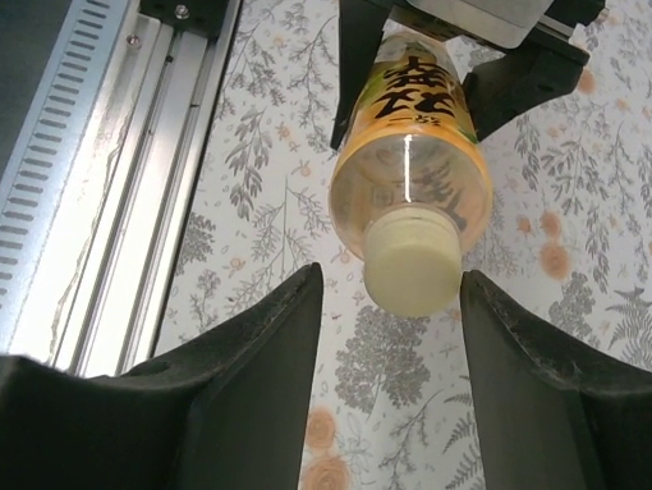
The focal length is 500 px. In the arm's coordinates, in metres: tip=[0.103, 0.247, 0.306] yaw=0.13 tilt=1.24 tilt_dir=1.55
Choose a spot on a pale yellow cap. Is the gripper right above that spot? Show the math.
Pale yellow cap: pixel (412, 250)
Spot straight below the gripper: (390, 280)
Gap right in the image ~ 0.003 m
Gap up in the image ~ 0.008 m
Image right, in the arm's axes = (cos(yaw), sin(yaw)) = (cos(0.13), sin(0.13)) = (0.992, 0.130)
Image up, in the arm's axes = (-sin(yaw), cos(yaw)) = (-0.130, 0.992)
Move = gap right * image right + gap up * image up = 0.003 * (0.992, 0.130) + 0.008 * (-0.130, 0.992) = (0.002, 0.008) m
New position = tip + move = (0.103, 0.247) + (0.002, 0.008) = (0.105, 0.255) m
Length of the move = sqrt(0.002**2 + 0.008**2) = 0.008 m
Lined up (within 0.02 m)? 0.008 < 0.02, so yes
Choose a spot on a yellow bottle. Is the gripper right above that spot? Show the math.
Yellow bottle: pixel (412, 191)
Spot straight below the gripper: (390, 280)
Gap right in the image ~ 0.010 m
Gap up in the image ~ 0.033 m
Image right, in the arm's axes = (cos(yaw), sin(yaw)) = (cos(0.13), sin(0.13)) = (0.992, 0.130)
Image up, in the arm's axes = (-sin(yaw), cos(yaw)) = (-0.130, 0.992)
Move = gap right * image right + gap up * image up = 0.010 * (0.992, 0.130) + 0.033 * (-0.130, 0.992) = (0.006, 0.034) m
New position = tip + move = (0.103, 0.247) + (0.006, 0.034) = (0.109, 0.281) m
Length of the move = sqrt(0.006**2 + 0.034**2) = 0.035 m
Lined up (within 0.02 m)? 0.035 >= 0.02, so no
